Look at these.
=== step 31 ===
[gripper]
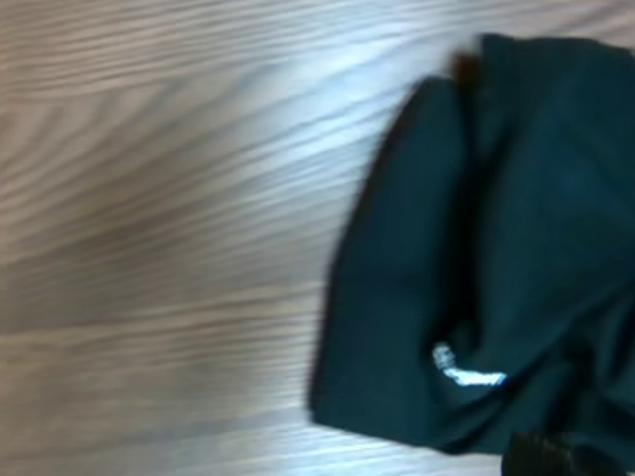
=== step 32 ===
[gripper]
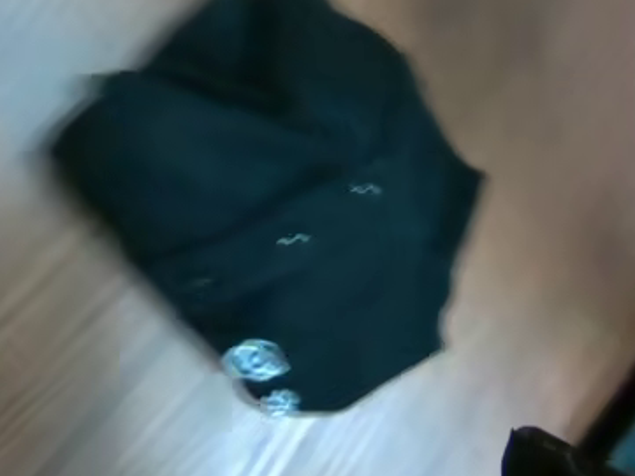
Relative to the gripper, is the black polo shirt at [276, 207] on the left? No
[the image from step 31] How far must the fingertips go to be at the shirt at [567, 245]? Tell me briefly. Estimated at 25.4 centimetres.
